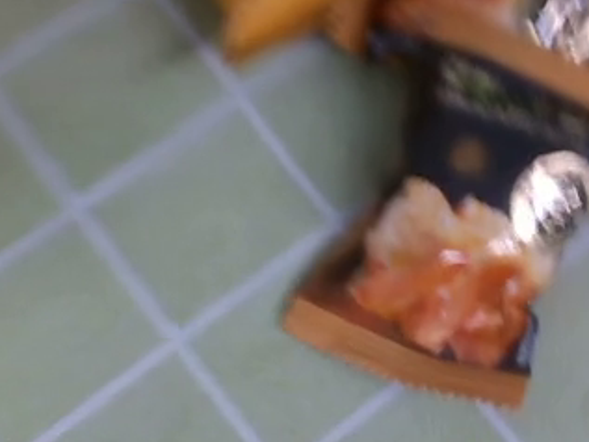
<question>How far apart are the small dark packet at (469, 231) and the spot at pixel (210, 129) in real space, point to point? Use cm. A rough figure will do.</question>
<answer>7 cm</answer>
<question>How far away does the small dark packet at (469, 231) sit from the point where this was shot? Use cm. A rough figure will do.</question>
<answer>26 cm</answer>
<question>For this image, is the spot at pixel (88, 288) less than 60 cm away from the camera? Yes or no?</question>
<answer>yes</answer>
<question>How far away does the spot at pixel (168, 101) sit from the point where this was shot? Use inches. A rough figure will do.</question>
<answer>11 in</answer>
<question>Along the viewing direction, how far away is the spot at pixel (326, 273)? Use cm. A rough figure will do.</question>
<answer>27 cm</answer>
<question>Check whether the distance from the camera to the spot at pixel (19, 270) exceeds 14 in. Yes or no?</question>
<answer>no</answer>
